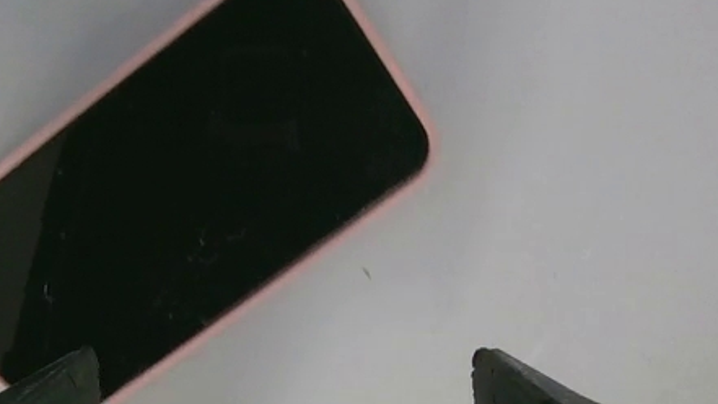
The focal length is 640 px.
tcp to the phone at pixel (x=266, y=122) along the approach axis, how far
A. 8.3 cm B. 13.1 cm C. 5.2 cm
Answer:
A
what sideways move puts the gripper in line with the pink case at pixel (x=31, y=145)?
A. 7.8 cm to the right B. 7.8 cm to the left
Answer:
B
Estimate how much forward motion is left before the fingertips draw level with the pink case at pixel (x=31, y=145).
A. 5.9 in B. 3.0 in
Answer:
B
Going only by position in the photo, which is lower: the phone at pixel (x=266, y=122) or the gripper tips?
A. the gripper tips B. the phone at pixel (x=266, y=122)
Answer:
A
